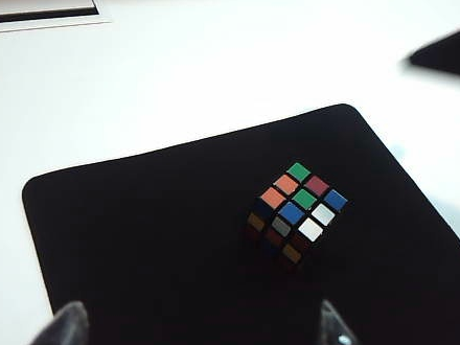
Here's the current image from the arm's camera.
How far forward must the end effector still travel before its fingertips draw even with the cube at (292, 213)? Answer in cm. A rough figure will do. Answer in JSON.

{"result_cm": 23}

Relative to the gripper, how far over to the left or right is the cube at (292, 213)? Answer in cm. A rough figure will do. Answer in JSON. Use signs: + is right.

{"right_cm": 4}

